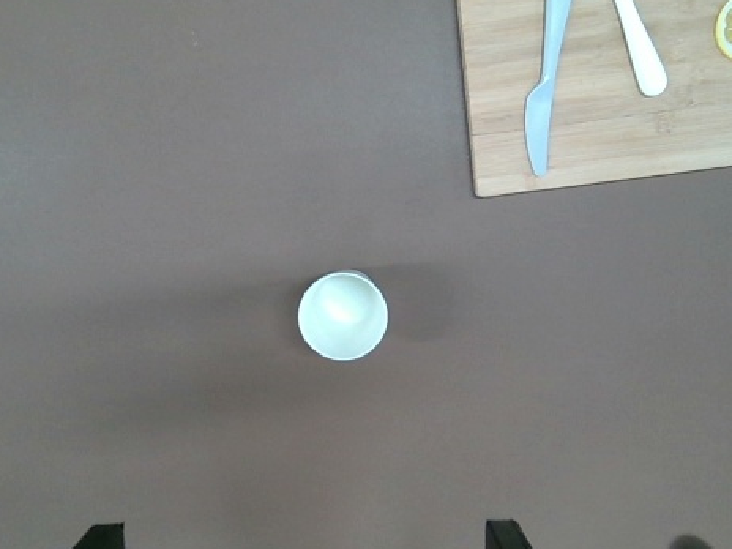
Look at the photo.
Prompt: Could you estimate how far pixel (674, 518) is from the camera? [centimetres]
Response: 62.7 centimetres.

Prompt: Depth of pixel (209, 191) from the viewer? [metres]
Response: 0.587 metres.

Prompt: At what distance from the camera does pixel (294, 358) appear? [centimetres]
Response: 61.2 centimetres.

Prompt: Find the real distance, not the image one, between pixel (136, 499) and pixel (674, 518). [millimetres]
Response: 571 millimetres.

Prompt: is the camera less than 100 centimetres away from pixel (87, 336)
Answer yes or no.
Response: Yes.

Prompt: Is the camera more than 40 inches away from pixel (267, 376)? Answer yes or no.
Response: No.

